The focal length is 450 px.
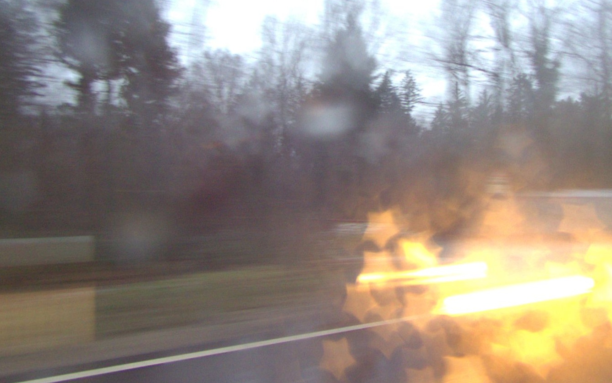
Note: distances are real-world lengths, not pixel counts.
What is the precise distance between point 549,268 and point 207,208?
35.2 ft

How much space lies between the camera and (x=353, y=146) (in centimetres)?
4565

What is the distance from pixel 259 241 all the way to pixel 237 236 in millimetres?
512

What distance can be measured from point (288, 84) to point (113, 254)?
10.2 m

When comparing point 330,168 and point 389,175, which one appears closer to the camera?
point 389,175

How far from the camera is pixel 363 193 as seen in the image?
4614cm

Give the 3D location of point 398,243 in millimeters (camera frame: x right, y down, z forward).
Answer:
(3664, 1981, 17624)

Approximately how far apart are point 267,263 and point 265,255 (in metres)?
1.08

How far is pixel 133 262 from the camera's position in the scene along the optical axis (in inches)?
362

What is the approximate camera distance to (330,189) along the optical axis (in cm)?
3318

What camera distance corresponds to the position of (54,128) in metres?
19.4

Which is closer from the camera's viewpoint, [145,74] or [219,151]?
[219,151]

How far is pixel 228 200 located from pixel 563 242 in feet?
33.4

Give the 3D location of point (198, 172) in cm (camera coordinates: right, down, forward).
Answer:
(-351, -61, 1502)

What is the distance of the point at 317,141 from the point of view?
1039 inches

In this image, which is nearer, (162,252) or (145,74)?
(162,252)

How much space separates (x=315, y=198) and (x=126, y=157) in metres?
10.6

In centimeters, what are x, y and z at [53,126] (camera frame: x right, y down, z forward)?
(-1046, -261, 1939)

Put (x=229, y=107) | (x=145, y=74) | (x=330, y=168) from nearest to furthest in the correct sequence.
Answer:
(x=229, y=107) → (x=145, y=74) → (x=330, y=168)

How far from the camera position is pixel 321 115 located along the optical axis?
26.6 m

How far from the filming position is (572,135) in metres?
23.7

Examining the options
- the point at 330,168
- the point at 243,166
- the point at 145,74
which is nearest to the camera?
the point at 243,166

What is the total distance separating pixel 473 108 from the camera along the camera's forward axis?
73.3ft
